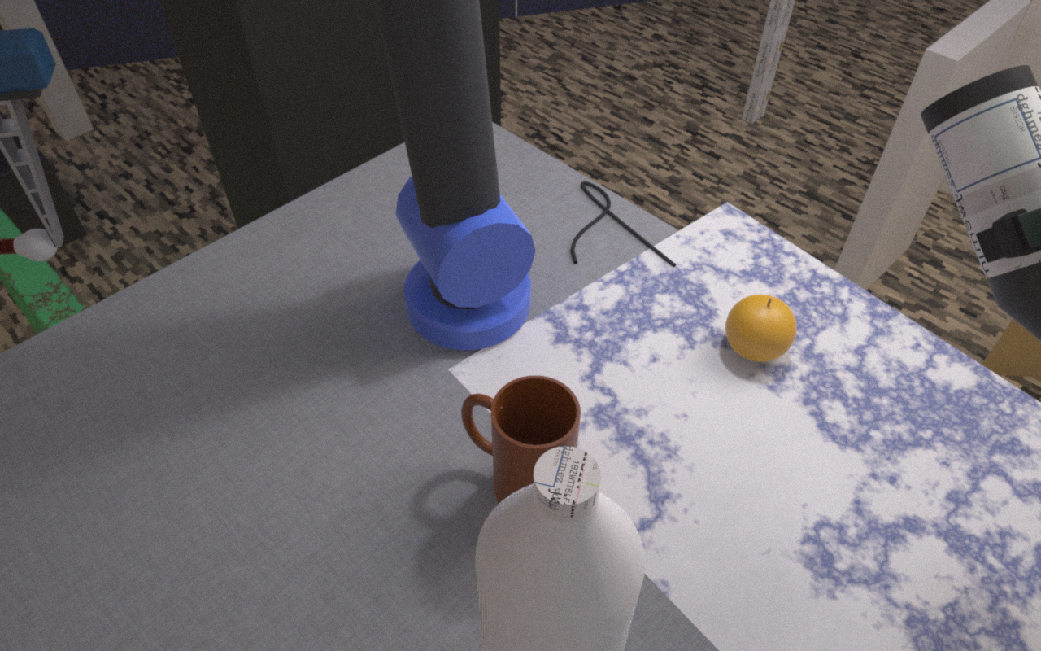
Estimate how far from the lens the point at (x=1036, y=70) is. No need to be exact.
The point at (x=1036, y=70) sits about 84 in away.
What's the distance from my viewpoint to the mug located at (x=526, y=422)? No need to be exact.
Maybe 27 in.
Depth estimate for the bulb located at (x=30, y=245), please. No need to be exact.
The bulb located at (x=30, y=245) sits about 22 in away.
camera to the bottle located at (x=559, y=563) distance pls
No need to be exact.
About 14 in from the camera.
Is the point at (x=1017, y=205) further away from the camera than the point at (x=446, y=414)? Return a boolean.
false
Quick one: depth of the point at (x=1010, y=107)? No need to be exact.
Somewhere near 19 in.
